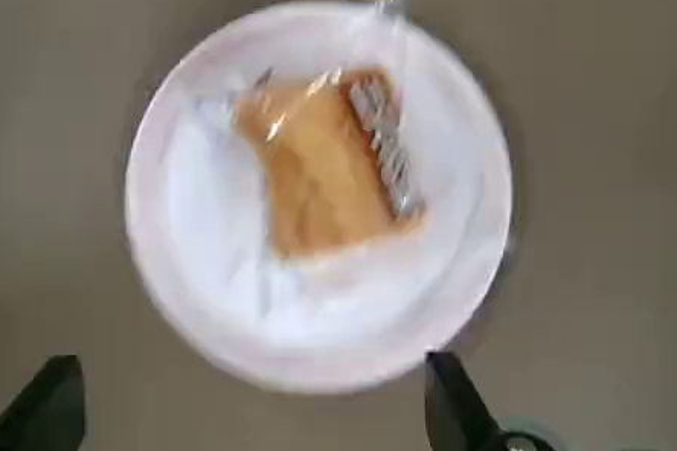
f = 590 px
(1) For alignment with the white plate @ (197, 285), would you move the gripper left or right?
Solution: left
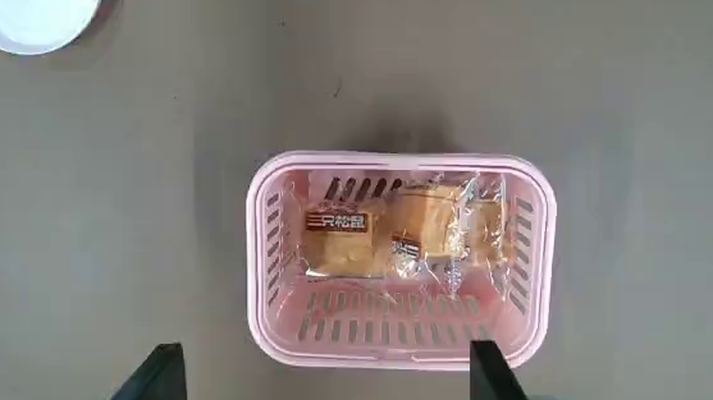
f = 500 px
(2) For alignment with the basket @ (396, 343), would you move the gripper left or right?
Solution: right
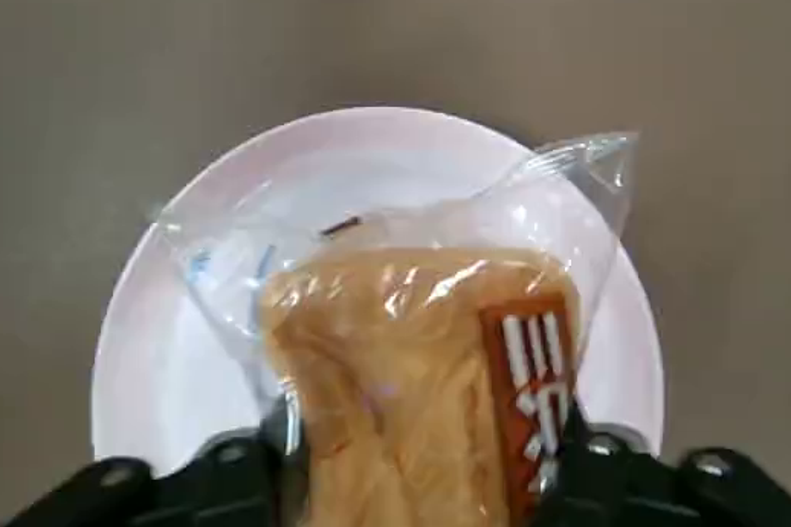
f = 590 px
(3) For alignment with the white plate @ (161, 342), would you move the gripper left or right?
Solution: left
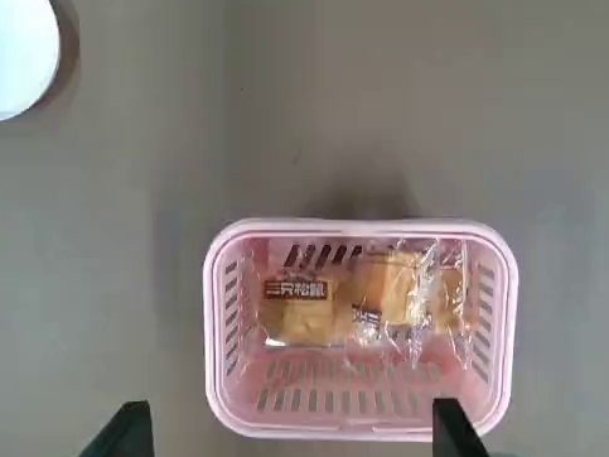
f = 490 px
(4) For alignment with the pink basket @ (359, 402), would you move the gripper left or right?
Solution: right
